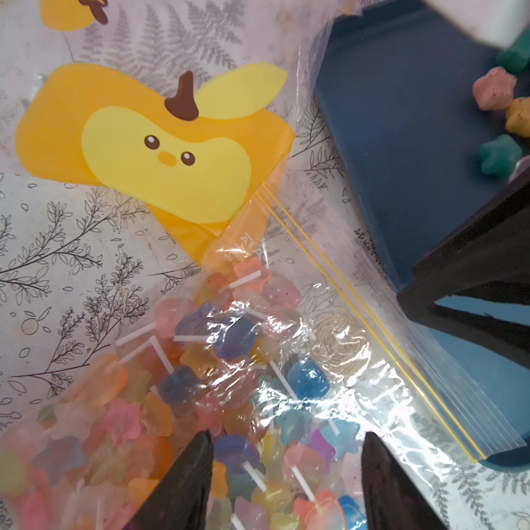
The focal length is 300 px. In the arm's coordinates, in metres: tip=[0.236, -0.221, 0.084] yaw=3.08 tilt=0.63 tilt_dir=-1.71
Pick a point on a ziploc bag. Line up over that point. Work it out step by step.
Ziploc bag: at (136, 120)
Where the gripper would land: (283, 397)
Error right in the picture ≈ -0.074 m
Error up in the picture ≈ 0.131 m
Picture right, in the arm's axes = (cos(yaw), sin(yaw)) = (cos(3.08), sin(3.08)) = (-0.998, 0.062)
Picture up, in the arm's axes = (-sin(yaw), cos(yaw)) = (-0.062, -0.998)
Move = error right × picture right + error up × picture up = -0.074 × (-0.998, 0.062) + 0.131 × (-0.062, -0.998) = (0.066, -0.135) m
New position = tip + move = (0.236, -0.221) + (0.066, -0.135) = (0.302, -0.356) m
Length of the move = √(0.066² + (-0.135)²) = 0.150 m
Already lined up (within 0.02 m)? 0.150 ≥ 0.02, so no
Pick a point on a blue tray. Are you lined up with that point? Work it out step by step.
Blue tray: at (401, 69)
Where the gripper would land: (283, 397)
Error right in the picture ≈ 0.078 m
Error up in the picture ≈ 0.188 m
Picture right, in the arm's axes = (cos(yaw), sin(yaw)) = (cos(3.08), sin(3.08)) = (-0.998, 0.062)
Picture up, in the arm's axes = (-sin(yaw), cos(yaw)) = (-0.062, -0.998)
Move = error right × picture right + error up × picture up = 0.078 × (-0.998, 0.062) + 0.188 × (-0.062, -0.998) = (-0.089, -0.183) m
New position = tip + move = (0.236, -0.221) + (-0.089, -0.183) = (0.147, -0.404) m
Length of the move = √((-0.089)² + (-0.183)²) = 0.203 m
Lined up (within 0.02 m)? 0.203 ≥ 0.02, so no
